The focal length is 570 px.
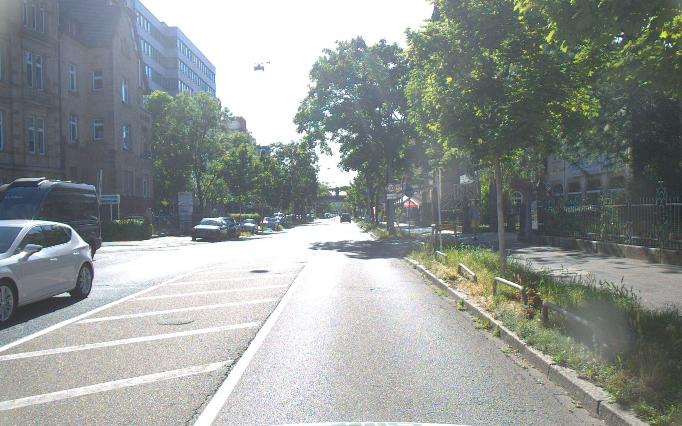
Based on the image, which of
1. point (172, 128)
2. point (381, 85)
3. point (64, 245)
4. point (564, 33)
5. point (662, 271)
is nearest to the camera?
point (564, 33)

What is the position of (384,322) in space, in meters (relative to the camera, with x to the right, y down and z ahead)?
(0.52, 1.46, 7.80)

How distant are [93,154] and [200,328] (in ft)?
130

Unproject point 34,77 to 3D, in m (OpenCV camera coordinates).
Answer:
(-19.88, -8.03, 36.52)

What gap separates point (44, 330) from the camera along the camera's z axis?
7301 millimetres

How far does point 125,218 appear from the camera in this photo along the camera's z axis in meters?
44.3

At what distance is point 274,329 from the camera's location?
7.35 metres

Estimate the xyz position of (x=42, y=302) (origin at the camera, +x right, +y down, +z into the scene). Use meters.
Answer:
(-4.83, 1.42, 9.13)

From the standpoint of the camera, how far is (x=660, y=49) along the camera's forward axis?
16.4 feet

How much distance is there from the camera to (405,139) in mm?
37526

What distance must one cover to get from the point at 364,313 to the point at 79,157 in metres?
38.1

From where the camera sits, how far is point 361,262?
16.8 meters

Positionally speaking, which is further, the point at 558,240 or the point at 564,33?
the point at 558,240

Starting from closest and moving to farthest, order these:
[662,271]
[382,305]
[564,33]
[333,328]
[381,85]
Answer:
[564,33]
[333,328]
[382,305]
[662,271]
[381,85]

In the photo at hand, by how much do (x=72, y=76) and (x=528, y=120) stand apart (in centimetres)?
4026

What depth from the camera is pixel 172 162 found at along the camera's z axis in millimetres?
59024

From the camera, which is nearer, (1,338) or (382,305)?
(1,338)

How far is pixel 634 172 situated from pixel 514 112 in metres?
12.6

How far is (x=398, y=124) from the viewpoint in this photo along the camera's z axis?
40556 mm

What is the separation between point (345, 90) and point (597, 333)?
29.7 meters

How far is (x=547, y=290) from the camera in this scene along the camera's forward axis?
884 centimetres

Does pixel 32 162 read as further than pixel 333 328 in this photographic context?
Yes

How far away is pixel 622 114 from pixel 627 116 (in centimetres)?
16
